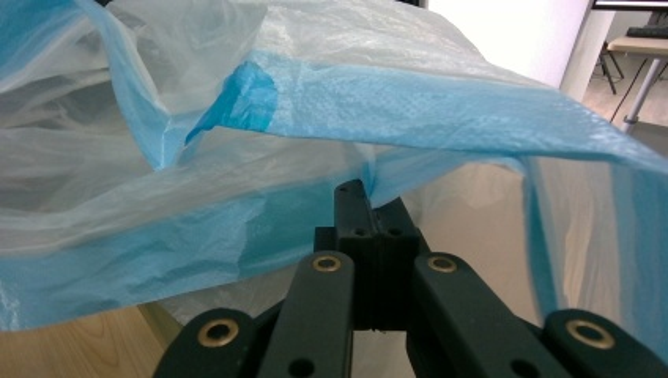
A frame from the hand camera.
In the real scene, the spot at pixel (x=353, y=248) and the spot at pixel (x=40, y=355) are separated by 14.1 inches, point to point.
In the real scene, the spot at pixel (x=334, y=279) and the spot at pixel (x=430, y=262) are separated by 0.8 inches, point to point.
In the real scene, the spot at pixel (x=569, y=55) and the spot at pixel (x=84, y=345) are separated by 70.7 inches, point to point.
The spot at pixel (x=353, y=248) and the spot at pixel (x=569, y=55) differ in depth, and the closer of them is the spot at pixel (x=353, y=248).
